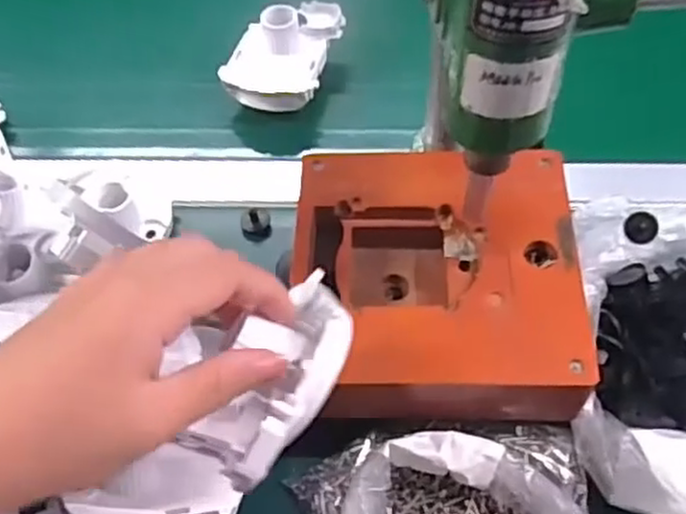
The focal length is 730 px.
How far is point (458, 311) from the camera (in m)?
0.378
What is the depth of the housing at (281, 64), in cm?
54.7
